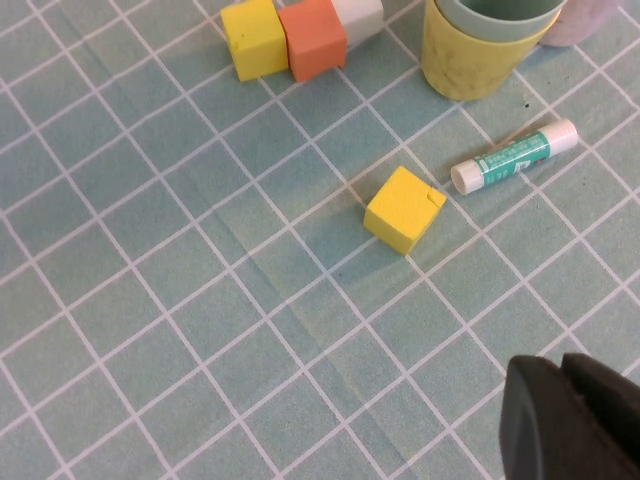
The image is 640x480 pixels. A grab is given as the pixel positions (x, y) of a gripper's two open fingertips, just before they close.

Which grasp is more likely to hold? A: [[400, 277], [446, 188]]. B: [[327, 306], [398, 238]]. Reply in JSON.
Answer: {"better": "A", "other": "finger_hits_object"}

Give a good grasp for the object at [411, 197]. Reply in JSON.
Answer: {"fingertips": [[364, 192], [438, 244]]}

